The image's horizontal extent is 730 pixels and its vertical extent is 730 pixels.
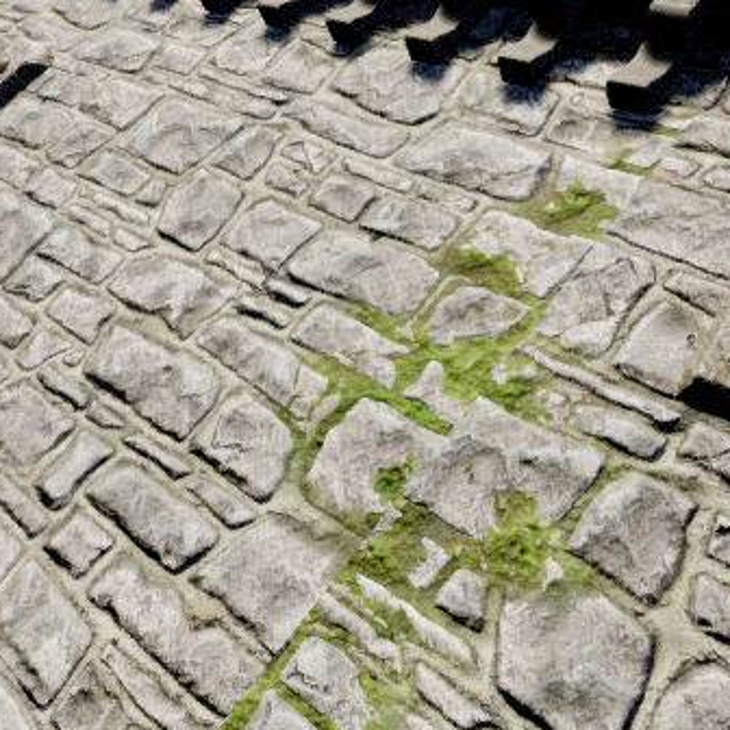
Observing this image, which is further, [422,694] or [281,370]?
[281,370]

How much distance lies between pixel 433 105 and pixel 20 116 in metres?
4.86

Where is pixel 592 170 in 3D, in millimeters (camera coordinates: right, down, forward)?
(1623, -1347, 4960)

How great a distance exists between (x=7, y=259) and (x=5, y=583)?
332 cm

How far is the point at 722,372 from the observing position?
11.5 ft

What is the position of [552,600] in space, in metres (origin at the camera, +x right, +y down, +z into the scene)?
(0.94, 1.19, 3.27)

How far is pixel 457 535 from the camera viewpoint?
12.1 feet

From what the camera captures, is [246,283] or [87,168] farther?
[87,168]

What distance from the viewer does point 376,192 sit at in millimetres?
5686

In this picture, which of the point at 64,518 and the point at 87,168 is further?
the point at 87,168

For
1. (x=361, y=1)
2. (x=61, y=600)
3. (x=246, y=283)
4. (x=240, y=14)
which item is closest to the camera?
(x=61, y=600)

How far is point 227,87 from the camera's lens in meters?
7.38

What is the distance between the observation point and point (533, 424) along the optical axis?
3.91 metres

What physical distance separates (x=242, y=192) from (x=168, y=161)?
107cm

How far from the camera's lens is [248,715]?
3550 millimetres

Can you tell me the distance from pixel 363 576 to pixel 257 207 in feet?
11.4

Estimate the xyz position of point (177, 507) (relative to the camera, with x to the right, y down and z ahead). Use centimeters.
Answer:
(-117, 94, 460)

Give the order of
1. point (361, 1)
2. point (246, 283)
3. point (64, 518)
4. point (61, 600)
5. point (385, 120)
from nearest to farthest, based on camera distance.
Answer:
point (61, 600) < point (64, 518) < point (246, 283) < point (385, 120) < point (361, 1)

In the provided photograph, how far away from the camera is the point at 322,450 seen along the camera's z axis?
442cm

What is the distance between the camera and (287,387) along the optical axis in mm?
4847

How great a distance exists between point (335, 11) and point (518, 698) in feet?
20.7

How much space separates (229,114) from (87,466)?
3640 millimetres

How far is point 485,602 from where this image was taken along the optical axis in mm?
3403
